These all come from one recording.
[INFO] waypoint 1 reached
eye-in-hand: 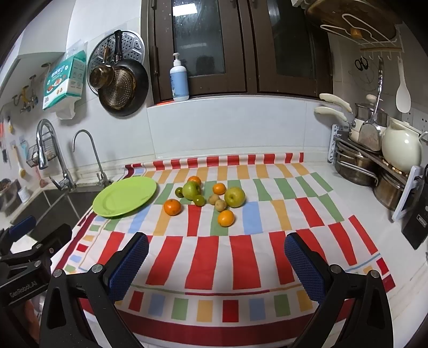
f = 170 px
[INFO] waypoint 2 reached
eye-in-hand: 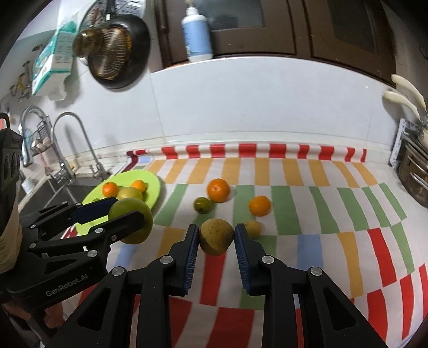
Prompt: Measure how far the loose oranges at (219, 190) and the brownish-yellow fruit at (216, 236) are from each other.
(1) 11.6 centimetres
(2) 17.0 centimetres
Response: 2

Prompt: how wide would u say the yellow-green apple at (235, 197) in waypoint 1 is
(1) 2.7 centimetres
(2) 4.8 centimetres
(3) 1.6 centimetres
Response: 2

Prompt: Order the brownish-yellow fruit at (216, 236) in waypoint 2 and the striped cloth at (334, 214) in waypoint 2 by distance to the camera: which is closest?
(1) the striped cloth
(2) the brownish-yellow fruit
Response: 2

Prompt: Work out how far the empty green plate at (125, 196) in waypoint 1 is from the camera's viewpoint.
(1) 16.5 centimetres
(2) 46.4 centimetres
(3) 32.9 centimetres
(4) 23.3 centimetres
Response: 2

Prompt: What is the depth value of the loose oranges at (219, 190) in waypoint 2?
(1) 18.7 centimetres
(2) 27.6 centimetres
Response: 2

